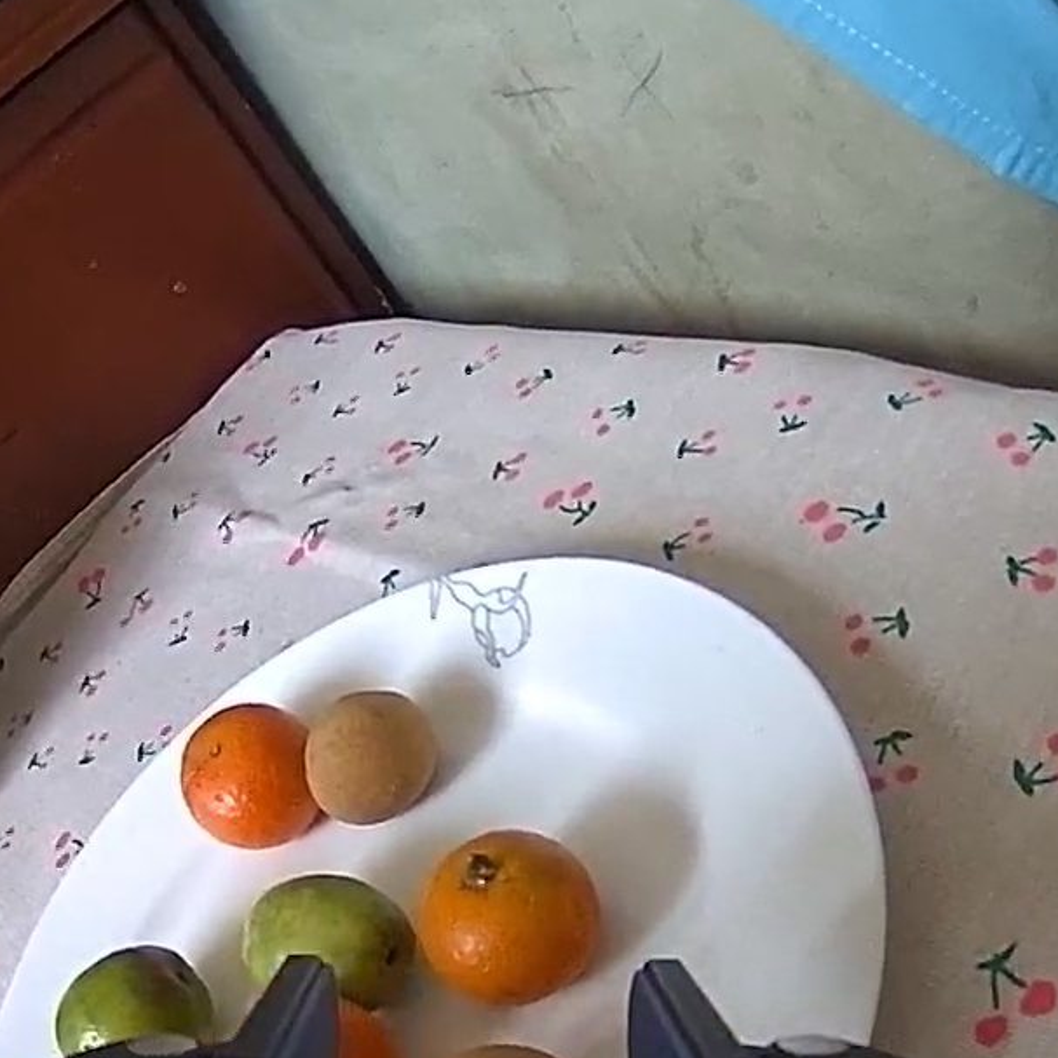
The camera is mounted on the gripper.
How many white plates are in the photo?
There is one white plate.

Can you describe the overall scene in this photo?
Several round fruits, some orange, some green and some brown, sit on a white plate on a pale cloth printed with pink cherries. Behind the cloth are a marked, greenish-grey wall and a reddish-brown wooden panel, with a bit of blue fabric at the top right. Two dark gripper jaws show at the bottom edge.

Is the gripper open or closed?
It is open.

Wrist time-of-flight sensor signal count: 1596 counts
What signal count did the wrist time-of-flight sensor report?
1596 counts

Determine whether the orange near <508, 917> is narrower than 5.6 cm.
Yes.

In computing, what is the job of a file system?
A file system organizes how data is stored and retrieved on a storage device.

From this vantage point, how far off is the orange near <508, 917>? Reply in plain English.
Looks like 21.4 cm.

